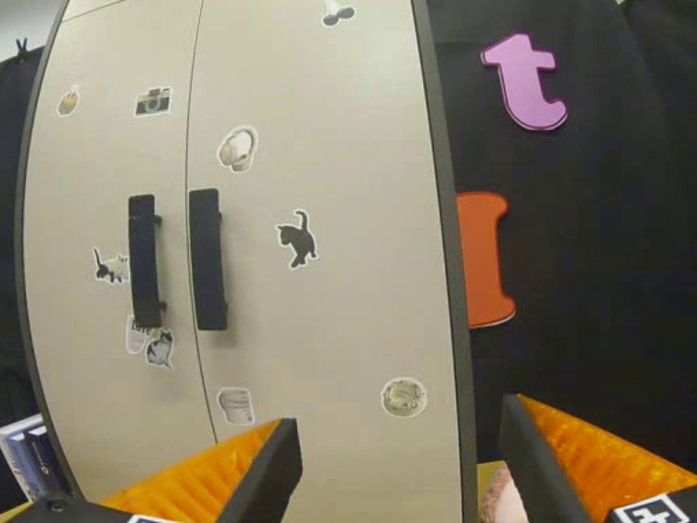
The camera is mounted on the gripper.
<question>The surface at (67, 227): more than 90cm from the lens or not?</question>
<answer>no</answer>
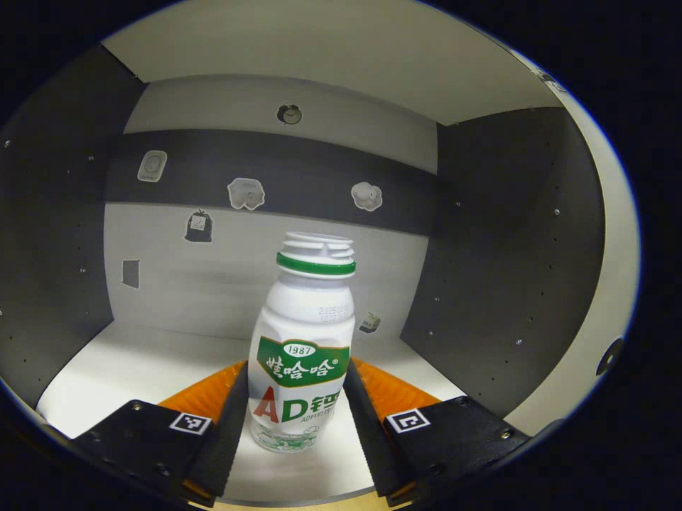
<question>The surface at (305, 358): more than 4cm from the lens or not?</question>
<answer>yes</answer>
